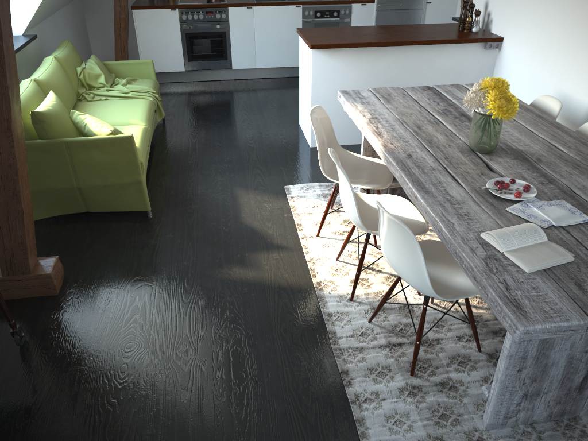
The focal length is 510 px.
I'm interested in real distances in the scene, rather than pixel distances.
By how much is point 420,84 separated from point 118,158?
267 centimetres

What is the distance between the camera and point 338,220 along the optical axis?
3520mm

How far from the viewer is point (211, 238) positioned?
335 centimetres

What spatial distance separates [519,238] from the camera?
1.85 meters

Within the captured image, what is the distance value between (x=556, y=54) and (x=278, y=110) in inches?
109

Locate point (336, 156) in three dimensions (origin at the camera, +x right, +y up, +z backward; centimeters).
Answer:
(22, 33, -266)

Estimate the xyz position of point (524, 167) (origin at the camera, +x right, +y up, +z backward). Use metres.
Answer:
(1.10, 0.25, -2.44)

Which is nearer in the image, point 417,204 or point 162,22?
point 417,204

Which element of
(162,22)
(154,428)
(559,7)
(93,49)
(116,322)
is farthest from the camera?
(93,49)

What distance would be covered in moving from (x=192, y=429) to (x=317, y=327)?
0.81m

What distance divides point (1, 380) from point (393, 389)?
1780 millimetres

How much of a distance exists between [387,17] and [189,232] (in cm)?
437

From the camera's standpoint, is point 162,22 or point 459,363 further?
point 162,22

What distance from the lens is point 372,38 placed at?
171 inches

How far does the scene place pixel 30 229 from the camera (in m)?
2.72

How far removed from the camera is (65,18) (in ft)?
18.5

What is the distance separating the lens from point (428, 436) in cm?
207

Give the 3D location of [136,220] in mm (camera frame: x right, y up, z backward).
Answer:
(-1093, -2, -3544)

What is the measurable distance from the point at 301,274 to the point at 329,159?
2.65 ft

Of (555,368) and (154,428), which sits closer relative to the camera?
(555,368)

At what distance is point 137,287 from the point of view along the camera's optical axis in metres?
2.91

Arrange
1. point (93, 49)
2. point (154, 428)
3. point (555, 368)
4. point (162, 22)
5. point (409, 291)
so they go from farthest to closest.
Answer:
point (93, 49), point (162, 22), point (409, 291), point (154, 428), point (555, 368)

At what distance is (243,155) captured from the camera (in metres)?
4.50
